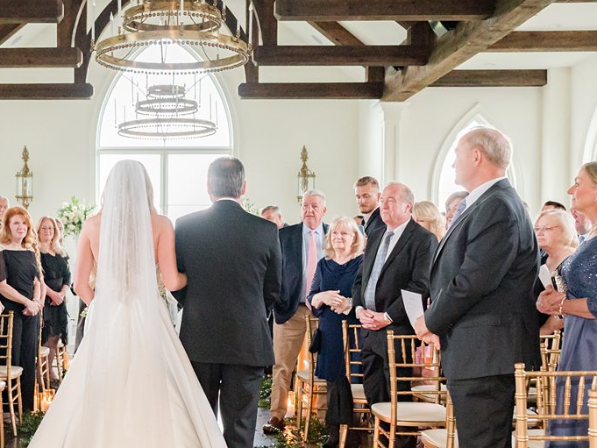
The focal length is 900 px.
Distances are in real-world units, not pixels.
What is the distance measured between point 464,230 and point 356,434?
3213mm

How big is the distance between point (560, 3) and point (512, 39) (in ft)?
2.62

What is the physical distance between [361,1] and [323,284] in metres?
2.98

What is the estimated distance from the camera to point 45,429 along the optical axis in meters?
3.74

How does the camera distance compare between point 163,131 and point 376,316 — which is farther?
point 163,131

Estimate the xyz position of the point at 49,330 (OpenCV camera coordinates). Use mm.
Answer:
(-2502, 1060, 8786)

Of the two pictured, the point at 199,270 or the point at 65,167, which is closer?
the point at 199,270

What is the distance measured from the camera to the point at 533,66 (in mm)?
13796

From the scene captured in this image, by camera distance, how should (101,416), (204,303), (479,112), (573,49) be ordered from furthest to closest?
(479,112) → (573,49) → (204,303) → (101,416)

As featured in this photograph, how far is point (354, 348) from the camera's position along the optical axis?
263 inches

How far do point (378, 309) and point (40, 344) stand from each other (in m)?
3.95

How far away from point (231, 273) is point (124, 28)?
10.6 ft

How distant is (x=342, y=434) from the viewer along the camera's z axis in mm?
6560

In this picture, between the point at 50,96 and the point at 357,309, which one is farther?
the point at 50,96

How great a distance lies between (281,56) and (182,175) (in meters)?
4.56

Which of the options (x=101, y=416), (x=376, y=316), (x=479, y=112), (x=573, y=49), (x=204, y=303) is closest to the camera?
(x=101, y=416)

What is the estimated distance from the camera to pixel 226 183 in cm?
447

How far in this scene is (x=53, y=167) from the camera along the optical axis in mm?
14226

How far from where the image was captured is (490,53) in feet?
44.5

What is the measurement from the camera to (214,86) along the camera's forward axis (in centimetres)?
1495

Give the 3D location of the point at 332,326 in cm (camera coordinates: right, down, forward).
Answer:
(26, 79, 697)

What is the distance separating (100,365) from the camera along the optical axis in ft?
12.3

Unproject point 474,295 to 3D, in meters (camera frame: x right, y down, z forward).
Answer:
(0.75, 0.31, 4.00)
